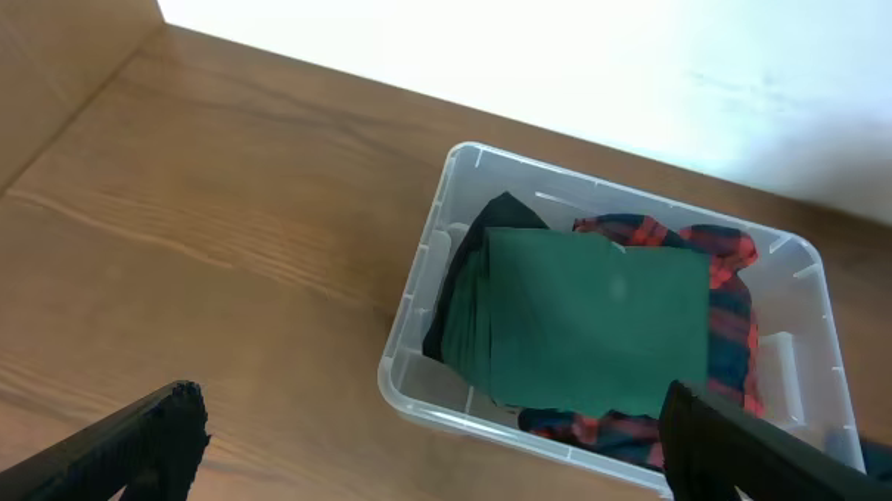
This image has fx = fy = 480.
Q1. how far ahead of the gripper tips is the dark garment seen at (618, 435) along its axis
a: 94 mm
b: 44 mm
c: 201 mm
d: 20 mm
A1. c

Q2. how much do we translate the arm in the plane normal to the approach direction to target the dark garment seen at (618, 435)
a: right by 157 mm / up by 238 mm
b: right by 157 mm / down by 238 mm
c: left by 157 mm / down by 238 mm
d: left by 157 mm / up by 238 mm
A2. b

